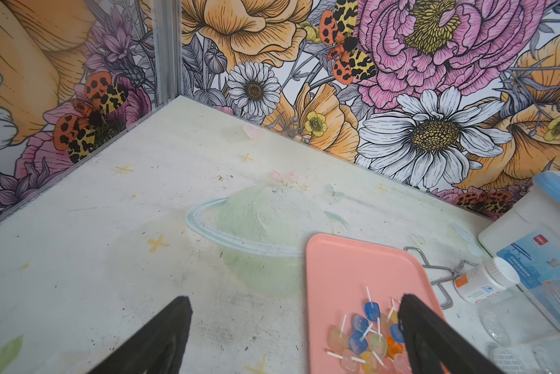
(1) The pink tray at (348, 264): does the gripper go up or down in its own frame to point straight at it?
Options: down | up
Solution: down
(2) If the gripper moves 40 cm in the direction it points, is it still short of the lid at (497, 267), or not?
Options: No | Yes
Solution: No
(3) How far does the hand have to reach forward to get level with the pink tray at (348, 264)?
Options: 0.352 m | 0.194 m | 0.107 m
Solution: 0.194 m
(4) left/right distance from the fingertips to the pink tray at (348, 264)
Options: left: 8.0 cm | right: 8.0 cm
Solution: right: 8.0 cm
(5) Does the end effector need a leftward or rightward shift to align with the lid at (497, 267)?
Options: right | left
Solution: right
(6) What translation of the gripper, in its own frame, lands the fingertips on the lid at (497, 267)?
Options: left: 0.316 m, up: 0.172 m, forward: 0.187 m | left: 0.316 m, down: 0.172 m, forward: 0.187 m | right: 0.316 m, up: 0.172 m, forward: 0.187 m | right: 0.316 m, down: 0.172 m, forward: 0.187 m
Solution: right: 0.316 m, down: 0.172 m, forward: 0.187 m
